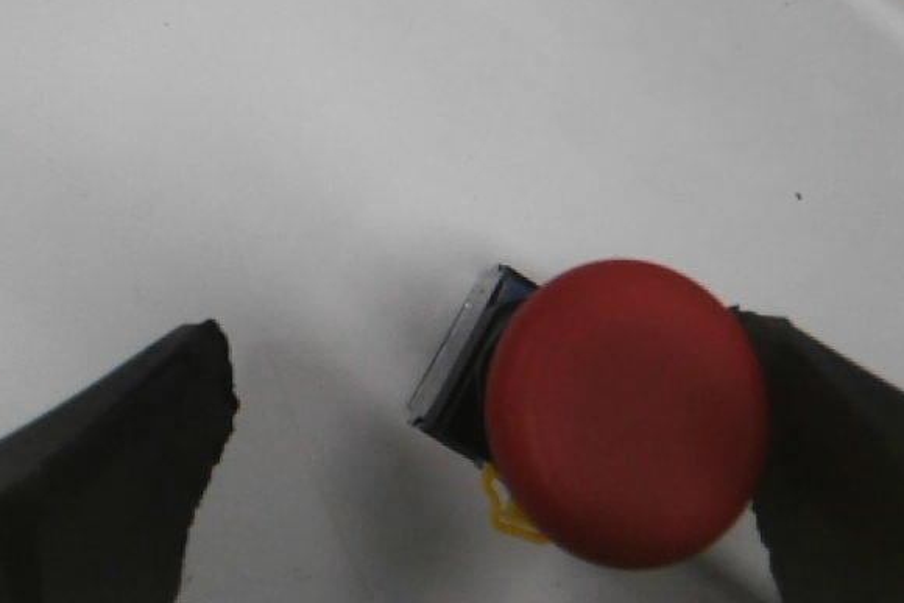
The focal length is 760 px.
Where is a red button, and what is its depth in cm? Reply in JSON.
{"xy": [624, 410], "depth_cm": 9.9}
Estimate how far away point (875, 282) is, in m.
0.20
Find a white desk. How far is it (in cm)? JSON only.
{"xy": [363, 56], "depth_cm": 17.9}
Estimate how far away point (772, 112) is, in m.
0.20
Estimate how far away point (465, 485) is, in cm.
16.6
